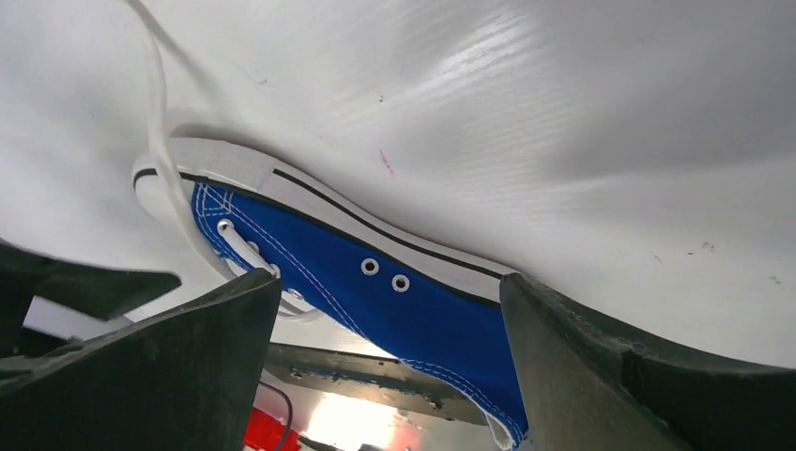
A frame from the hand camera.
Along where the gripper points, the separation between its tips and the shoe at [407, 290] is 3.0 cm.
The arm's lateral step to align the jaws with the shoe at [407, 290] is 0.9 cm to the right.
